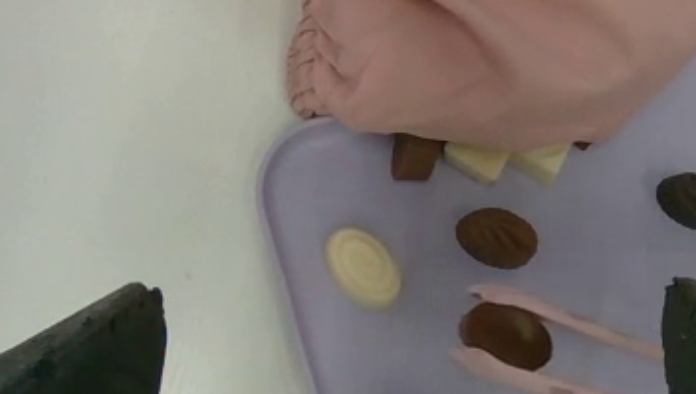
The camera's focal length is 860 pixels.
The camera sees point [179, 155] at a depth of 37.9 cm.
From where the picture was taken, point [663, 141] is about 40.7 cm away.
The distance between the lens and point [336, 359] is 36.0 cm.
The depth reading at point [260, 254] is 37.1 cm.
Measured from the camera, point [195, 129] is 38.3 cm away.
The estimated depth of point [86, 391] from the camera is 11.7 cm.
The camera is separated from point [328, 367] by 35.9 cm.
